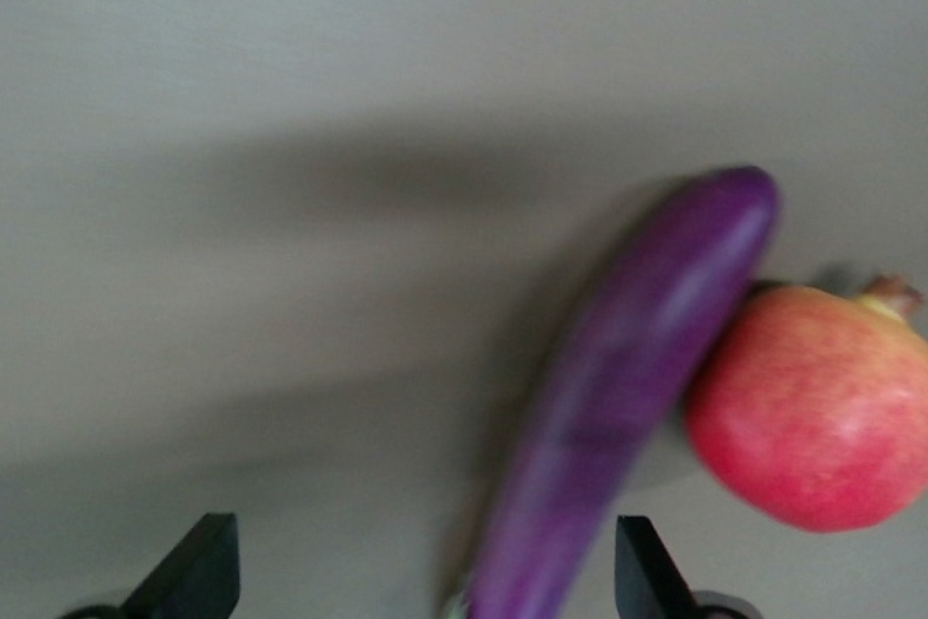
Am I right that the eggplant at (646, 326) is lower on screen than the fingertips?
No.
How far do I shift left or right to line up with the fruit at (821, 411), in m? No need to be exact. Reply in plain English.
The side-to-side move that centers the gripper on the fruit at (821, 411) is 0.11 m right.
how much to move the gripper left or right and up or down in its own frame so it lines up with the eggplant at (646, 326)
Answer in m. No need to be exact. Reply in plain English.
Aligning the claw with the eggplant at (646, 326) in the gripper's own frame takes 0.06 m right and 0.05 m up.
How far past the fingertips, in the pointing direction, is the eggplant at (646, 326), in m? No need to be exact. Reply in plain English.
The along-axis distance from the fingertips to the eggplant at (646, 326) works out to 0.03 m.
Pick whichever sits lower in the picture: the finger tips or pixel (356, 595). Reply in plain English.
Pixel (356, 595) is lower in the picture.
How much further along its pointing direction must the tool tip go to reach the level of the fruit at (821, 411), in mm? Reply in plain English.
Depth-wise, along the approach, the fruit at (821, 411) lies in front of the fingers by 25 mm.
